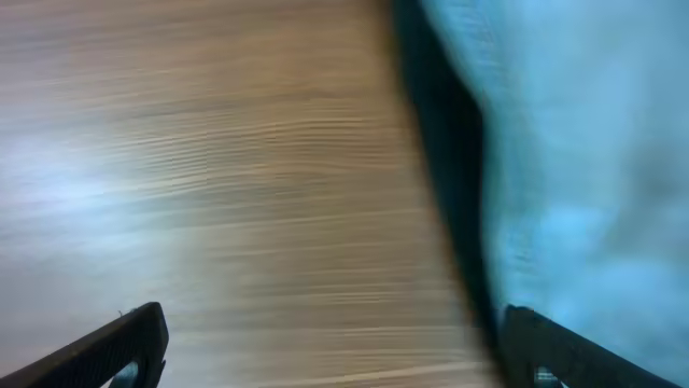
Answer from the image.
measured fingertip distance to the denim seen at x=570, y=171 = 7.4 in
